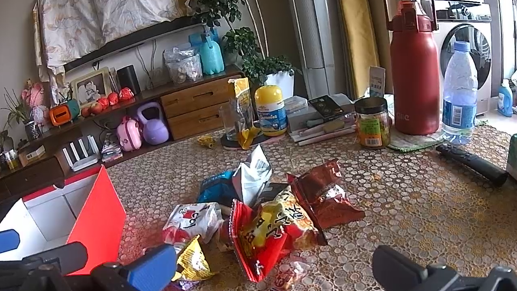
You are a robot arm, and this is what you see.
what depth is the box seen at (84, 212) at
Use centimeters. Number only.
31.9
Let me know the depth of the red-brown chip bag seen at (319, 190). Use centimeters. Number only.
36.1
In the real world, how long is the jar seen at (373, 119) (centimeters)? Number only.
9.3
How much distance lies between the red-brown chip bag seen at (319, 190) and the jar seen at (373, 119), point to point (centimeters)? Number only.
21.6
